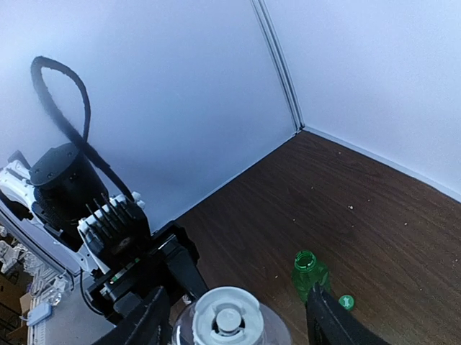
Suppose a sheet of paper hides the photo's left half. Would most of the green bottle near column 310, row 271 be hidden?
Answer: No
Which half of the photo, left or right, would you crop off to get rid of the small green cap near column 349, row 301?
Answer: Right
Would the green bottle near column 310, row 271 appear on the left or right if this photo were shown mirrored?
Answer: Left
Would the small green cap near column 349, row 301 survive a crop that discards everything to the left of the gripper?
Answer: Yes
